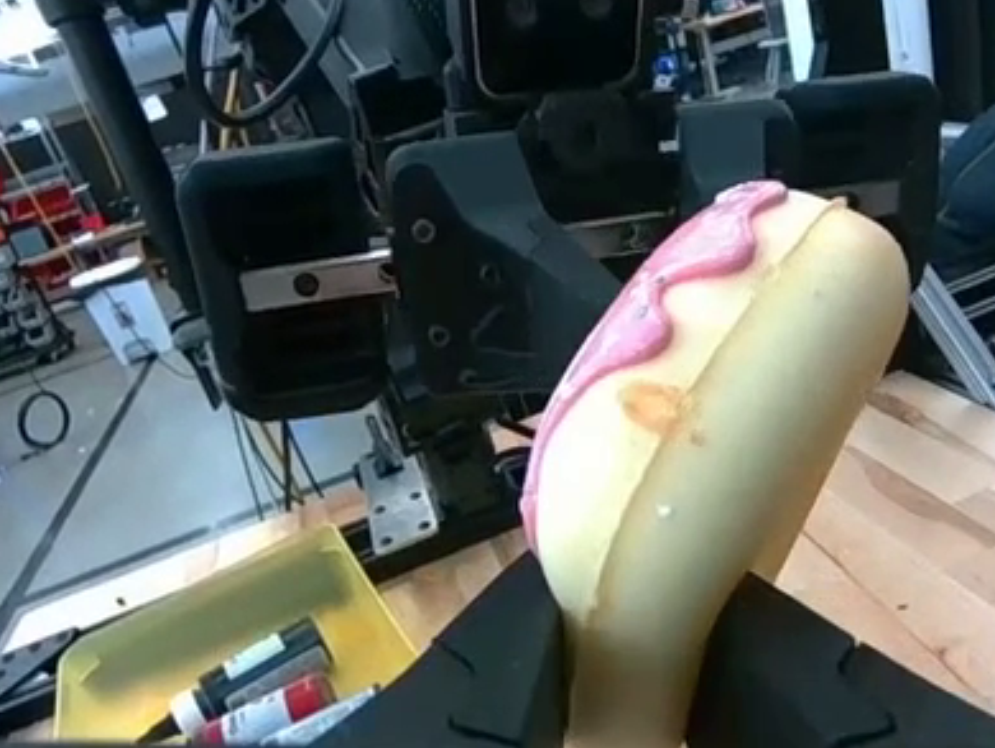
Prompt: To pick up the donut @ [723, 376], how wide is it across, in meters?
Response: About 0.029 m, judging by the image.

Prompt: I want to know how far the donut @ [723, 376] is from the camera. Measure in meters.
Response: Somewhere near 0.079 m.

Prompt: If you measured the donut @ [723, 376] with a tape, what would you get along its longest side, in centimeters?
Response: It's about 5.5 cm long.

